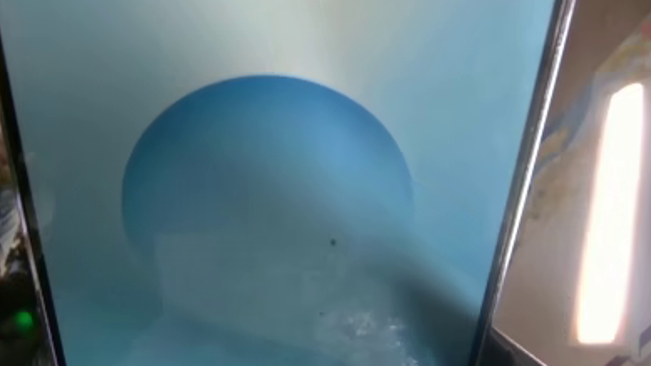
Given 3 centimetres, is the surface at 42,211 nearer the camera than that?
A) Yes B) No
B) No
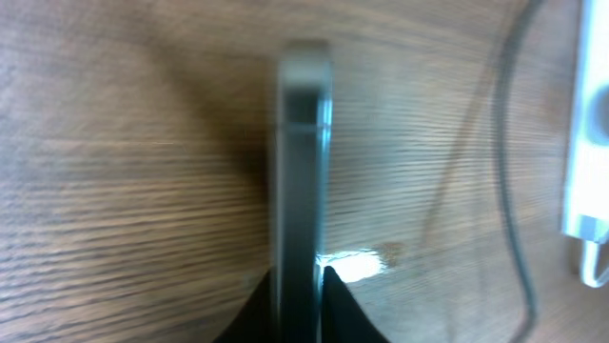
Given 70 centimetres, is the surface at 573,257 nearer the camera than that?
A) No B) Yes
B) Yes
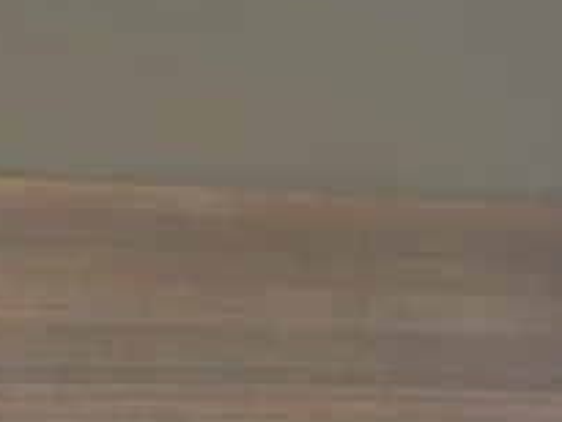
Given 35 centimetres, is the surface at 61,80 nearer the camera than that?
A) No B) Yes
A) No
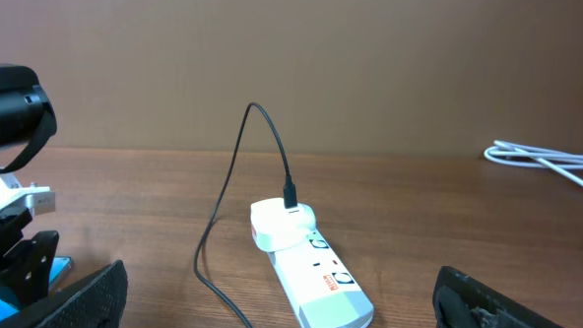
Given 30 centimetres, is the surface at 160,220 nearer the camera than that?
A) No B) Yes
A) No
